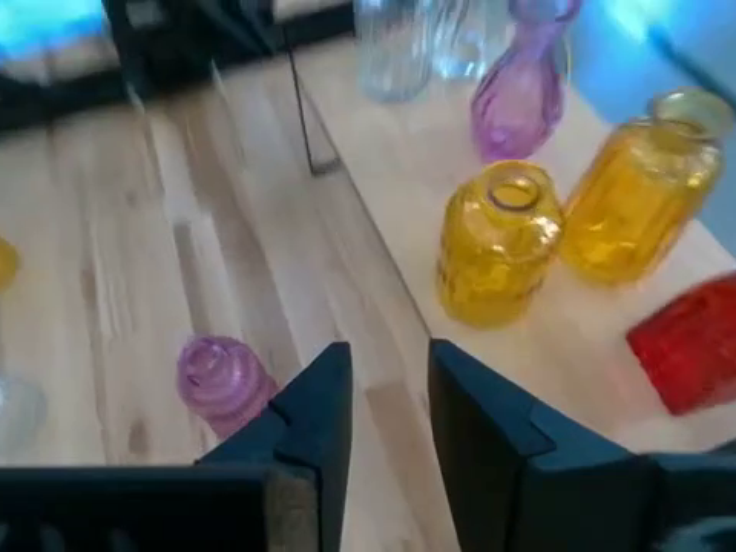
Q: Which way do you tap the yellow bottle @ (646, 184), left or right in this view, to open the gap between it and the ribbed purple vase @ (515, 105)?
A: right
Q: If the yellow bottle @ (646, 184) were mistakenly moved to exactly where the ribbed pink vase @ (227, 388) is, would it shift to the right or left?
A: left
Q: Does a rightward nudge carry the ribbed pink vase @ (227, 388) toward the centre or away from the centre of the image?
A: toward the centre
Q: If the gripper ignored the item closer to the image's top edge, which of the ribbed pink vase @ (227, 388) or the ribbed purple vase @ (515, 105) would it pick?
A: the ribbed pink vase
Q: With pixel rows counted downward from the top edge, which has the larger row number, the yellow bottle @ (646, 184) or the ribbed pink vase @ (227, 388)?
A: the ribbed pink vase
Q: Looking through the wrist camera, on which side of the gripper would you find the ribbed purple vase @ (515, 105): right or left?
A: right
